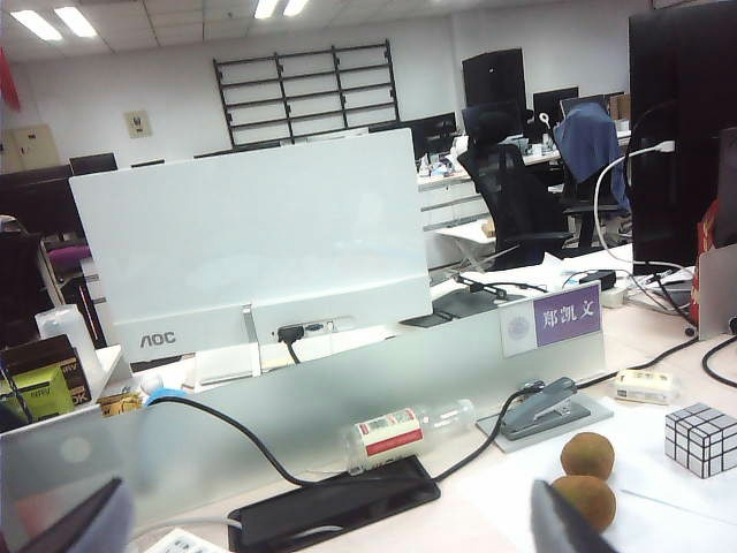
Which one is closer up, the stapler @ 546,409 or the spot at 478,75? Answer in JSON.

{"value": "stapler @ 546,409"}

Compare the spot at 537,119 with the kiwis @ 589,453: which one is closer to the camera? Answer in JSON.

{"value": "kiwis @ 589,453"}

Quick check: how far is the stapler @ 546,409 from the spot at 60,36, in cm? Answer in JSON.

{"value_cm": 666}

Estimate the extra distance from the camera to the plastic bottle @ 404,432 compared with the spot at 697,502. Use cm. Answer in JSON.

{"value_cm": 14}

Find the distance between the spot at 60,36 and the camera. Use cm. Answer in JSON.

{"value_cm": 560}

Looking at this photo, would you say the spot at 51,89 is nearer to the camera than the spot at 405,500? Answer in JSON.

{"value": false}

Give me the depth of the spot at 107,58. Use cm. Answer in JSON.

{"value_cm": 626}

